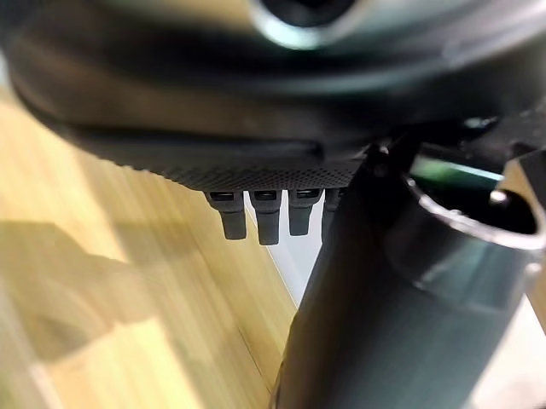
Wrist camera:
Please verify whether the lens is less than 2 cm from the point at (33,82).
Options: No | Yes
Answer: No
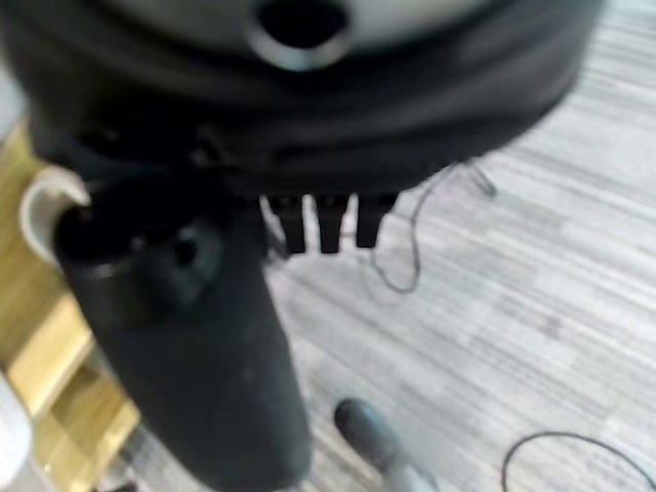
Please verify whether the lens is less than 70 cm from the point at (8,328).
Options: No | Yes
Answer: Yes
